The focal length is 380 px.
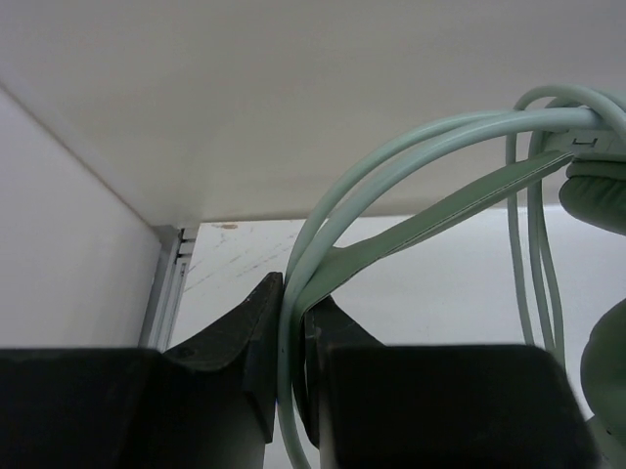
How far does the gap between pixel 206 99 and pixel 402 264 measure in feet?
1.12

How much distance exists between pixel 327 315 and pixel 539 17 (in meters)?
0.37

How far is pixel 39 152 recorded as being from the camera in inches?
19.38

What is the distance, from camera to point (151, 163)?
54.5 centimetres

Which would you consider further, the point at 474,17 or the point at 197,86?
the point at 197,86

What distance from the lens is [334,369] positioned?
0.04m

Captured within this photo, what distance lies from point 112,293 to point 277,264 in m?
0.27

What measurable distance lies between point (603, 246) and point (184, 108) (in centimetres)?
56.8

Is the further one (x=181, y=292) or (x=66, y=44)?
(x=181, y=292)

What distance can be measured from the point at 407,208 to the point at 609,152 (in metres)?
0.49

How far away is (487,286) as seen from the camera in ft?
1.69

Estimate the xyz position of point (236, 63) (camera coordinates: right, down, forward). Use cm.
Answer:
(-8.2, -18.2, 39.3)

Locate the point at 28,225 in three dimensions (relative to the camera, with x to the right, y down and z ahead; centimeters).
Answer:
(-35.9, -1.9, 47.4)

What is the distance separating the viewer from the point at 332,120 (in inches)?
17.75

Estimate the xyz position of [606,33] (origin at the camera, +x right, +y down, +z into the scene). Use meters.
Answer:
(0.262, -0.186, 0.341)

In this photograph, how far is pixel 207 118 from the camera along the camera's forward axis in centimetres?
46.1

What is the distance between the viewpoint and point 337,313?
0.10 m

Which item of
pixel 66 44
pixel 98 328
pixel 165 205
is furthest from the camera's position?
pixel 165 205

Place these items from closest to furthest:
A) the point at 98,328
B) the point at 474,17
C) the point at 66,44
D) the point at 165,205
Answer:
1. the point at 474,17
2. the point at 66,44
3. the point at 98,328
4. the point at 165,205

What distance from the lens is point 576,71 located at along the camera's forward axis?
1.232 feet

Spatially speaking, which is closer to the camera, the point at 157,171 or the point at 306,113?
the point at 306,113

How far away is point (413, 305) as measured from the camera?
524 mm

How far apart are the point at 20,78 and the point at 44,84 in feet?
0.08
